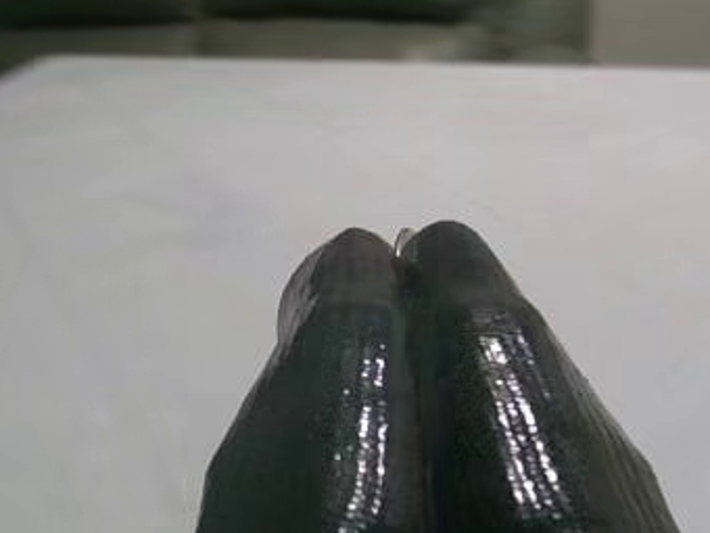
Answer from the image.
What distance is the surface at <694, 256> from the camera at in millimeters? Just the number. 395
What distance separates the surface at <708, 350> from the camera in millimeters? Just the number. 321
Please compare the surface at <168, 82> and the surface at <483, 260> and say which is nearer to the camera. surface at <483, 260>
